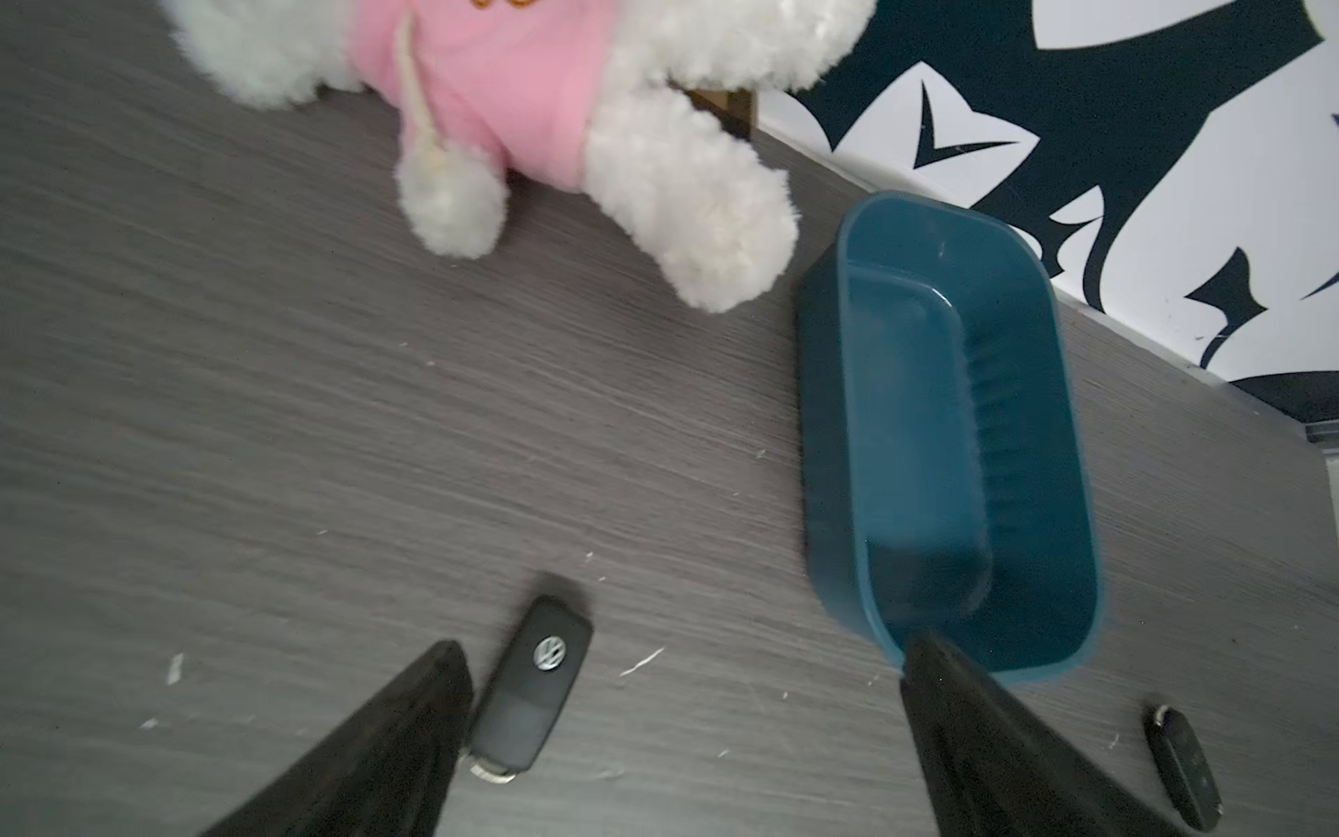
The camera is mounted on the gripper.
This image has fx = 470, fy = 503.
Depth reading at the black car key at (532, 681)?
The estimated depth of the black car key at (532, 681) from the camera is 8.2 inches.
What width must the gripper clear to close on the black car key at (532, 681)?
The real-world width of the black car key at (532, 681) is close to 1.3 inches.
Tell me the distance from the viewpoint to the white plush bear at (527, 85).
The picture puts the white plush bear at (527, 85) at a depth of 8.0 inches.
